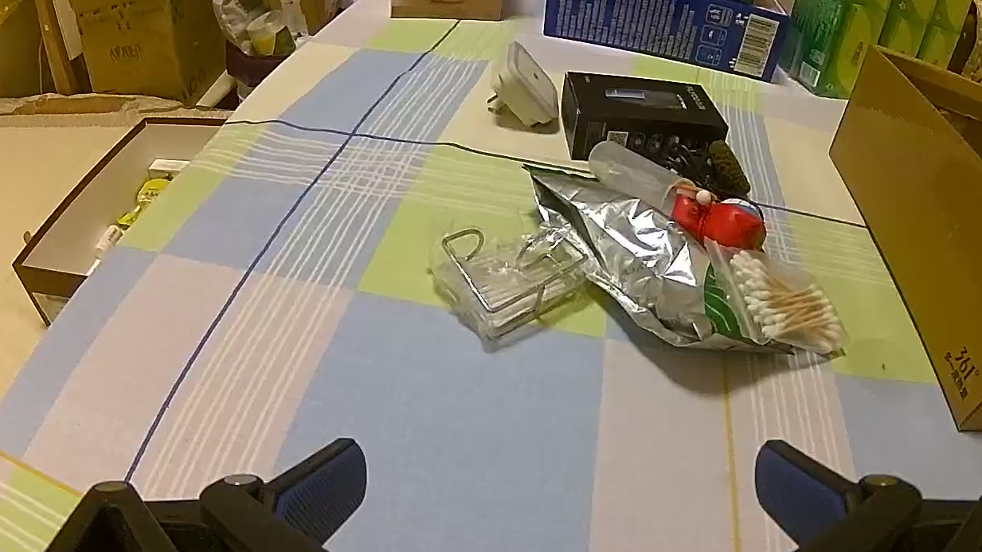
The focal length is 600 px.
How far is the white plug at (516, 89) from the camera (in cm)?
49.9
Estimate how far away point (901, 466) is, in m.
0.29
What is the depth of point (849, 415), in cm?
31.8
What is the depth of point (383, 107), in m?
0.49
